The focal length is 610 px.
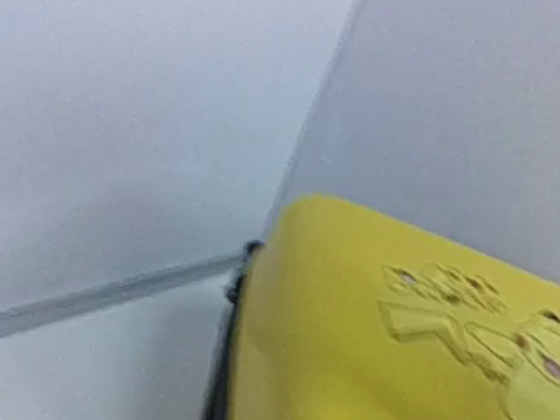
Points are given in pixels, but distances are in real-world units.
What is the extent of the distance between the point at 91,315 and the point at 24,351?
98 millimetres

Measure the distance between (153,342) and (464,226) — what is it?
0.387 meters

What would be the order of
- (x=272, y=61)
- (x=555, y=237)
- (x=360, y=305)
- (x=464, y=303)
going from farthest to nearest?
(x=272, y=61) > (x=555, y=237) > (x=464, y=303) > (x=360, y=305)

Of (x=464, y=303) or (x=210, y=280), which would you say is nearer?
(x=464, y=303)

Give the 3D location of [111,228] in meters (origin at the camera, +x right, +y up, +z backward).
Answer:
(-0.193, -0.018, -0.678)

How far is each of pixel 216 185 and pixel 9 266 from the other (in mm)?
286

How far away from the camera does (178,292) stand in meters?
0.730

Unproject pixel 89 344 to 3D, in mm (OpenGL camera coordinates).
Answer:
(-198, -133, -596)

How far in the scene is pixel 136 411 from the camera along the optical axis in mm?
538

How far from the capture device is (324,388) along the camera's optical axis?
304mm

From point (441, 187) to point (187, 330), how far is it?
34.7cm

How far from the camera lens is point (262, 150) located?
2.648ft

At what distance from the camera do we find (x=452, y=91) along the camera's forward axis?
705 mm

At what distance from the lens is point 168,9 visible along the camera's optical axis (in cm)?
58.1

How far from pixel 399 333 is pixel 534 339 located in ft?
0.477

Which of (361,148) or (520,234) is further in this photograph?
(361,148)

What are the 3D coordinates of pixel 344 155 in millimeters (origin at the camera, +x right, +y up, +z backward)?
(85, 73, -813)

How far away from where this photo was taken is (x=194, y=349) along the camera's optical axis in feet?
2.110

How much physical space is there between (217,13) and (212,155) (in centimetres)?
18.2

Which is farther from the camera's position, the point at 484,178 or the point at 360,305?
the point at 484,178

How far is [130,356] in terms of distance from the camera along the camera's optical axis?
60.1 cm

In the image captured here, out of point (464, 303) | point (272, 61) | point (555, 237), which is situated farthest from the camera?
point (272, 61)

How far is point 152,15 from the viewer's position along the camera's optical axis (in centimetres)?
57.2
